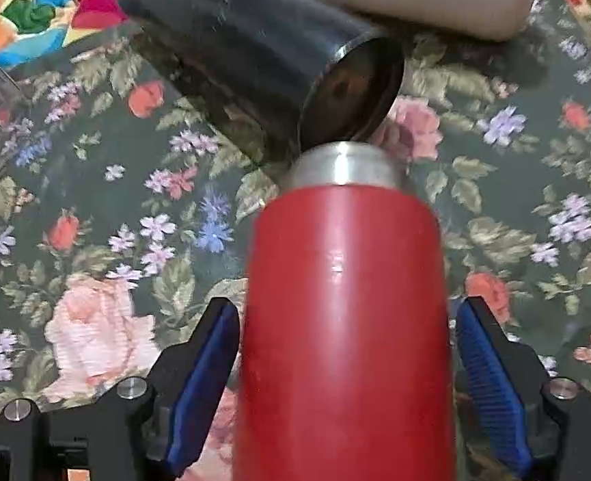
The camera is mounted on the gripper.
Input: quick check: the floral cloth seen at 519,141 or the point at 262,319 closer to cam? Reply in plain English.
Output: The point at 262,319 is closest.
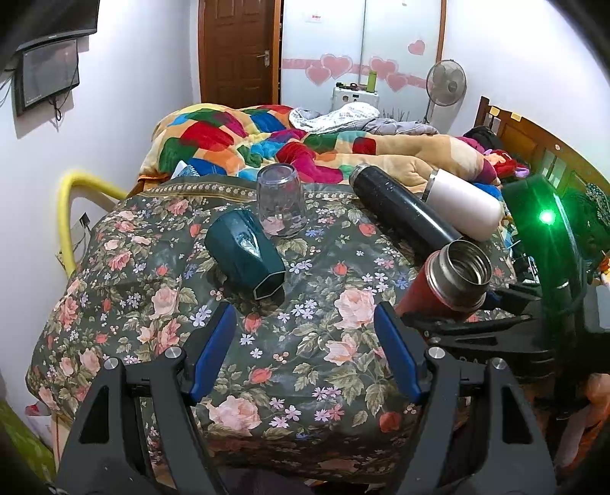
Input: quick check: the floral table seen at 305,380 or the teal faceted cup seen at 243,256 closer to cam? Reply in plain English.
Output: The floral table is closest.
